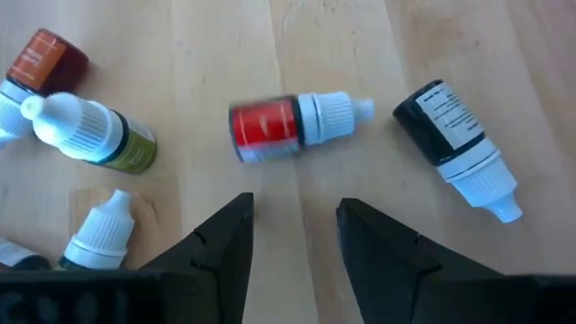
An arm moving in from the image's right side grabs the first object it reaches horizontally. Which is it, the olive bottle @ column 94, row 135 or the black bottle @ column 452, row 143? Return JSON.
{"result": "the black bottle"}

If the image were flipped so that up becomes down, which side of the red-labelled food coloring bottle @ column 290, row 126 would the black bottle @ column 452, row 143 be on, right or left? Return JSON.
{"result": "right"}

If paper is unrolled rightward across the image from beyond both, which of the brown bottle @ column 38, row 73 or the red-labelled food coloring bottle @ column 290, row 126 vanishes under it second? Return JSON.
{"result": "the red-labelled food coloring bottle"}

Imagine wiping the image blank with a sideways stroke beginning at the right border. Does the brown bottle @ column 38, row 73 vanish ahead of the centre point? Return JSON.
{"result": "no"}

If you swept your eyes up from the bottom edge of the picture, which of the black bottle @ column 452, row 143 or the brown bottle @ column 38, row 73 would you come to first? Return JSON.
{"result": "the black bottle"}

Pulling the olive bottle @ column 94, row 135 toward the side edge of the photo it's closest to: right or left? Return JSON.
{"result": "left"}

